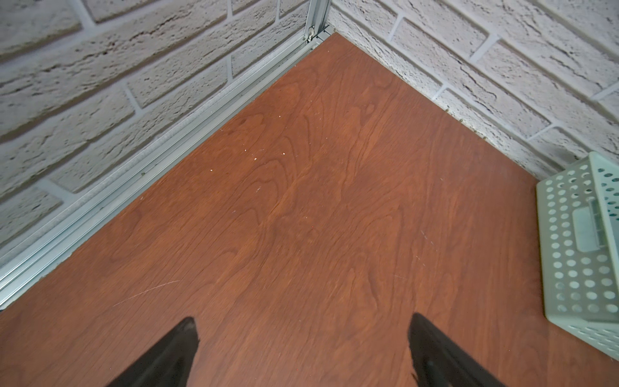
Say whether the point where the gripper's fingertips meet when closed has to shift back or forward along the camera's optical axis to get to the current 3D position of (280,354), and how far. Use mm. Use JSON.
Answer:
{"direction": "forward", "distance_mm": 122}

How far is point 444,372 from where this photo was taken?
0.070 meters

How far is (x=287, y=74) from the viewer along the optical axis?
1.188ft

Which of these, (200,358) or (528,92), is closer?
(200,358)

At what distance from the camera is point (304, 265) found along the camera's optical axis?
0.834ft

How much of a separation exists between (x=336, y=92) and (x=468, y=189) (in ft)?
0.877

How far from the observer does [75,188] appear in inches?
9.78

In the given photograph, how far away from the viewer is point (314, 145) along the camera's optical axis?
1.053 ft

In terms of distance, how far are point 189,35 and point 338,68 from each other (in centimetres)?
24.6

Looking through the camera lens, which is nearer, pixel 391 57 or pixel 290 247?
pixel 290 247

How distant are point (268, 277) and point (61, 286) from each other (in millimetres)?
189

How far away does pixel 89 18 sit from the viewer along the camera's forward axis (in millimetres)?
174

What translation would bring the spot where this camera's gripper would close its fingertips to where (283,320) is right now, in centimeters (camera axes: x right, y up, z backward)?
(-2.3, -7.0, -13.4)

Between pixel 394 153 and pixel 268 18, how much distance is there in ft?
0.954

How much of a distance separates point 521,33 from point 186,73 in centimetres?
48.8

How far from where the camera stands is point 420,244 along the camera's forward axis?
0.299 metres

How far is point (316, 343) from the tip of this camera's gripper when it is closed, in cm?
16.2

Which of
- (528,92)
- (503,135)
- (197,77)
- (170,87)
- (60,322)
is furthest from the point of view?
(503,135)

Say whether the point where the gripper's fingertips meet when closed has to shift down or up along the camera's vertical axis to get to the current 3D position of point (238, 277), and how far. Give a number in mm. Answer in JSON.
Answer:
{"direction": "down", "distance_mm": 30}

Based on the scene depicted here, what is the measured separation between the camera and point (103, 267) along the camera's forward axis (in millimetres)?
212

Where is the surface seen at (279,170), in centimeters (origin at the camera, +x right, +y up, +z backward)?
(-3.5, 3.5, -29.3)

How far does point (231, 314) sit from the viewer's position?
0.221m

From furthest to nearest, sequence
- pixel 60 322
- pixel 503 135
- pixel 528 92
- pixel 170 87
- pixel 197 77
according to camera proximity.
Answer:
pixel 503 135 → pixel 528 92 → pixel 197 77 → pixel 170 87 → pixel 60 322

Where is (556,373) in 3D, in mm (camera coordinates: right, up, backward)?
(320, -209, -275)

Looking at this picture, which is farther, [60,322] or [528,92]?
[528,92]

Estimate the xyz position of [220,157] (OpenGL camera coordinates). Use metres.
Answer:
(-0.110, 0.050, -0.282)

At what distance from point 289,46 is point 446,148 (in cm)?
34.6
